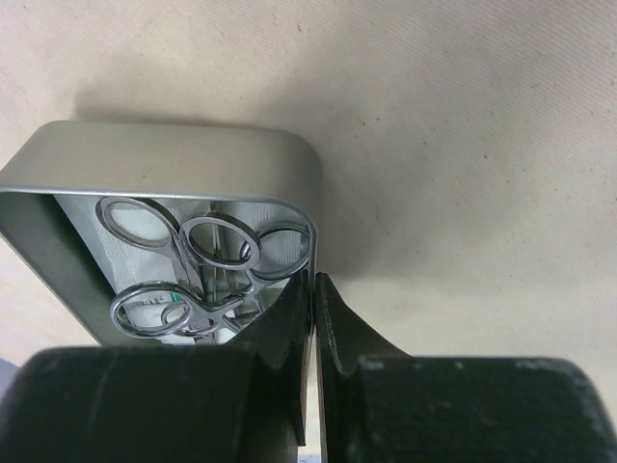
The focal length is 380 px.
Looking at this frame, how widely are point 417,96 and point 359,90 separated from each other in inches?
0.57

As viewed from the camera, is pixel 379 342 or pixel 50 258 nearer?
pixel 379 342

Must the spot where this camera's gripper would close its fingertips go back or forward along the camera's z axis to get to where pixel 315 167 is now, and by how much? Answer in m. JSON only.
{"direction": "back", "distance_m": 0.040}

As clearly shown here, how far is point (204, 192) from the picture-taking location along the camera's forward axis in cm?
8.9

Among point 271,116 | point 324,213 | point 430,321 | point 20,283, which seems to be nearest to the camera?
point 271,116

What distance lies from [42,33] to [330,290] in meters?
0.109

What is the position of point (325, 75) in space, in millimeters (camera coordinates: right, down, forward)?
(2, -40, 93)

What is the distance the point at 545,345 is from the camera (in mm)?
158

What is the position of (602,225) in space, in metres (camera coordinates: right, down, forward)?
(0.082, -0.004, 0.107)

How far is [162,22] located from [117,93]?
0.030 metres

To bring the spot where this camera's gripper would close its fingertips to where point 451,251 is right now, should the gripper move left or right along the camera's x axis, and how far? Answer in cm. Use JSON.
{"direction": "right", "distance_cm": 4.7}

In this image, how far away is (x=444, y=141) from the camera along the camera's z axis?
99mm

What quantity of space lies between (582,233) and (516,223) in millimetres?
19

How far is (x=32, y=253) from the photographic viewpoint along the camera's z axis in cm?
11.0

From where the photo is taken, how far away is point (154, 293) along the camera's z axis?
0.481 feet

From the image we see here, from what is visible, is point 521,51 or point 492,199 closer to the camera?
point 521,51

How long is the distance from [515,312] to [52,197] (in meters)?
0.164

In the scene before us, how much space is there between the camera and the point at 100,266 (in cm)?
13.7

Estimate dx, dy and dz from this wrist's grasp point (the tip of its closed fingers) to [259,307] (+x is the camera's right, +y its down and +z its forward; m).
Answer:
(-0.021, 0.010, 0.002)

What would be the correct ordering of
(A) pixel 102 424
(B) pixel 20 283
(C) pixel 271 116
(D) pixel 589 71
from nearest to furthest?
1. (A) pixel 102 424
2. (D) pixel 589 71
3. (C) pixel 271 116
4. (B) pixel 20 283

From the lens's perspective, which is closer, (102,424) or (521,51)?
(102,424)

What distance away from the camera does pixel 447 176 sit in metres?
0.107

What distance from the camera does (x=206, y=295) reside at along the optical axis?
0.478 ft

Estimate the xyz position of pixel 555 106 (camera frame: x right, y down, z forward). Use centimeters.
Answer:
(5.5, -3.0, 8.6)

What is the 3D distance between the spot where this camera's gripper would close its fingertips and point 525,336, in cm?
9.2

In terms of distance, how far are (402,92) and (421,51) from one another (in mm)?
10

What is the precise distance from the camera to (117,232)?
12.1 centimetres
